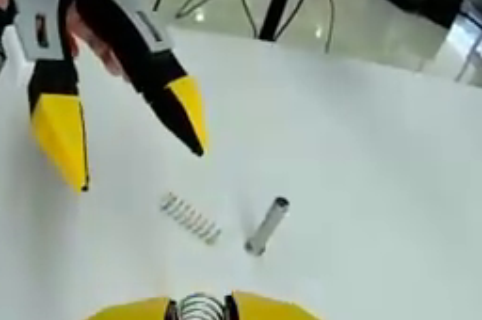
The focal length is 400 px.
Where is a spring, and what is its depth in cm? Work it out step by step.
Location: (174, 206)
Edges: (162, 198), (217, 238)
Size in the image = sqrt((217 - 162)^2 + (238 - 198)^2) = 68 px
Physical size: about 5.5 cm
Depth = focal length * physical size / size in the image = 400 * 5.5 / 68 = 32.4 cm
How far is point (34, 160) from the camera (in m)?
0.321
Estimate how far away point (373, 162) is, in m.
0.425
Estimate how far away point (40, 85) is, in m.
0.180
